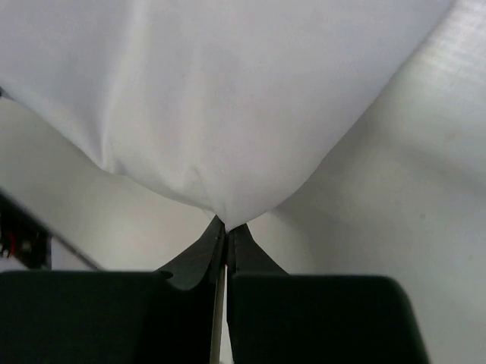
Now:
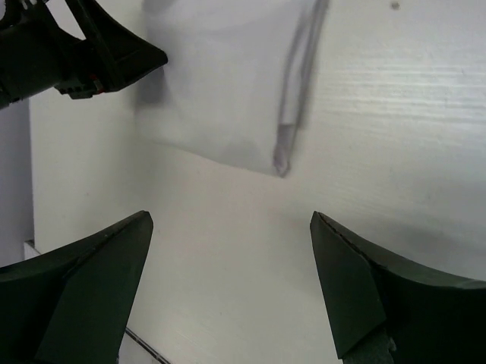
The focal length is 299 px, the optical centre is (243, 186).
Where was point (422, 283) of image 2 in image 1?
on the gripper
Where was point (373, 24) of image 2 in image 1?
out of view
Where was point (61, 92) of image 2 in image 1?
out of view
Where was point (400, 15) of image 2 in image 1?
out of view
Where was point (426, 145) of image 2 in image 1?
out of view
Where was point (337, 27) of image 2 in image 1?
out of view
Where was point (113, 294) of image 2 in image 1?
on the gripper
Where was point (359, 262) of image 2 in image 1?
on the gripper
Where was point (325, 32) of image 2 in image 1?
out of view
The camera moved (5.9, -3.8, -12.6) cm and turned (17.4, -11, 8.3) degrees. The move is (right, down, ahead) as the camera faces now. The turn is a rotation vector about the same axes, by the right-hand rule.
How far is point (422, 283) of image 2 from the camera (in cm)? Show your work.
In image 1: it moves with the camera, so can't triangulate
Depth by eye ≈ 6.5 cm
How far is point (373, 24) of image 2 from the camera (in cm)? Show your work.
In image 1: out of view, so can't triangulate
Depth by eye ≈ 23.9 cm
